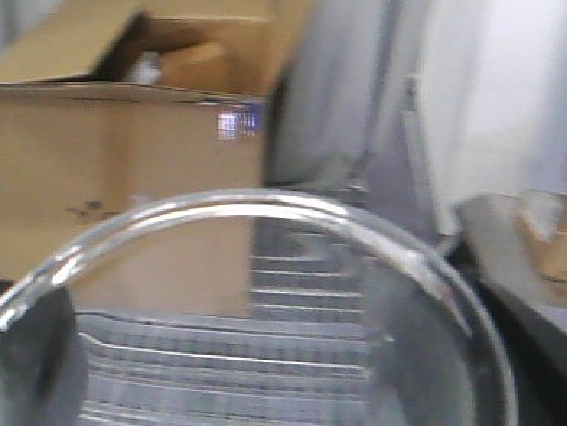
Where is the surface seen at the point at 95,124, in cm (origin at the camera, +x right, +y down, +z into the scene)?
(-30.9, -14.4, 115.6)

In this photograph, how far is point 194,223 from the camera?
11.8cm

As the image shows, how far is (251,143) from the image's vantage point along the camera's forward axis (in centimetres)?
117.4

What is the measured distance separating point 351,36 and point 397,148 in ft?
1.113

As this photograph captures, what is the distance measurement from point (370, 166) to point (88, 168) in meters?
0.855

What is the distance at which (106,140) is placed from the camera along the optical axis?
3.851 feet

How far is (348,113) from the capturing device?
5.790ft

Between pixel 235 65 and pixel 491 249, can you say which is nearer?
pixel 491 249

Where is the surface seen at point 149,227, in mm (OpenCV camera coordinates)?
(-22, 2, 117)

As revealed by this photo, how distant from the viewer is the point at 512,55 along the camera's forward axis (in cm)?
155.3

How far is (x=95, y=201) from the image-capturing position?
1.246m

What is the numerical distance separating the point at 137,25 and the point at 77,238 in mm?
1438

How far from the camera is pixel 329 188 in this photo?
1.814 m

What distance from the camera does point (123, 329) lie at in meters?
0.118

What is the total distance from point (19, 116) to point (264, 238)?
113.2 cm

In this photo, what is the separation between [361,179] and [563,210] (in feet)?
2.123

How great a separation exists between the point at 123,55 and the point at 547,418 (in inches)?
55.89

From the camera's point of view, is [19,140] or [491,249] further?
[491,249]

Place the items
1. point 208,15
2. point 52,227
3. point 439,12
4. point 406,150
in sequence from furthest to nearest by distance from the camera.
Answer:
point 406,150, point 439,12, point 208,15, point 52,227

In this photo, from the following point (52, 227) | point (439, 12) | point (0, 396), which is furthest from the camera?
point (439, 12)

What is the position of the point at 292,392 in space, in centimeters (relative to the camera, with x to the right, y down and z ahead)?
(0.1, 2.8, 11.8)

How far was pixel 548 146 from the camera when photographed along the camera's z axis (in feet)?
1.487

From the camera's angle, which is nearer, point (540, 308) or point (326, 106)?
point (540, 308)
